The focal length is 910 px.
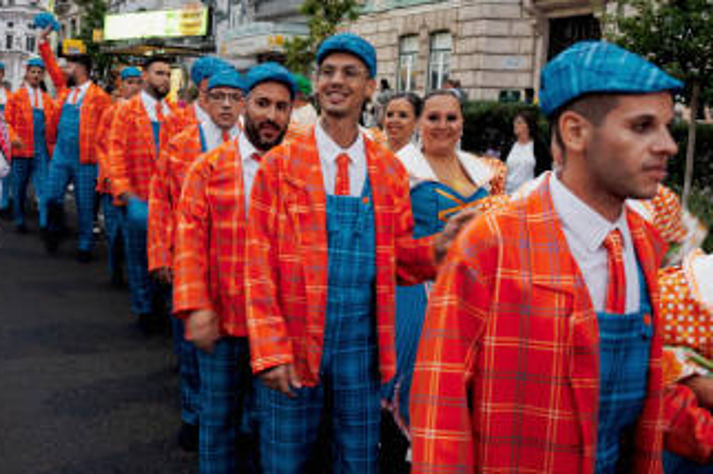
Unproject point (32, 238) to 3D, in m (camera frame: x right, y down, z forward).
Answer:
(-3.97, 0.01, 10.70)

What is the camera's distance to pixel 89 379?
5.50 metres

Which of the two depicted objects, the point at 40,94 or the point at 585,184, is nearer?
the point at 585,184

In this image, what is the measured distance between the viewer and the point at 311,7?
1952cm

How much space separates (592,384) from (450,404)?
0.30 metres

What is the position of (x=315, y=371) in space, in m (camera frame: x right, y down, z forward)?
(-0.14, 0.43, 2.93)

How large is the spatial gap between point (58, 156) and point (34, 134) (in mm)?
1862

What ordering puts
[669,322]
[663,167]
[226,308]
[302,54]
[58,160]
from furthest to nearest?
1. [302,54]
2. [58,160]
3. [226,308]
4. [669,322]
5. [663,167]

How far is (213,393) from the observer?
3.45 meters

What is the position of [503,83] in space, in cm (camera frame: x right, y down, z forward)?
(337, -358, 2172)

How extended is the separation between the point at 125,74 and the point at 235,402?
670cm

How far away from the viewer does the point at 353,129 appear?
10.3 feet

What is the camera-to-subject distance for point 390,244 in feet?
10.2

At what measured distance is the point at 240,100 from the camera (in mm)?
5677

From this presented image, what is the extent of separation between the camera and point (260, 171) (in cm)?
305

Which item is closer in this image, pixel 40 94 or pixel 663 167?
pixel 663 167

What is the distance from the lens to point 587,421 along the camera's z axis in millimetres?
1986

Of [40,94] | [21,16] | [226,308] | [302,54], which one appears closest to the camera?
[226,308]

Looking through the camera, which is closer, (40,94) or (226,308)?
(226,308)

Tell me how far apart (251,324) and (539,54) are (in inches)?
771

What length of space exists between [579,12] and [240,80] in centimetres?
1593

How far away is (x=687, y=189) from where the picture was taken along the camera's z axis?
10.4 metres

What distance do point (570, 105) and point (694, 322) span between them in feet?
2.82
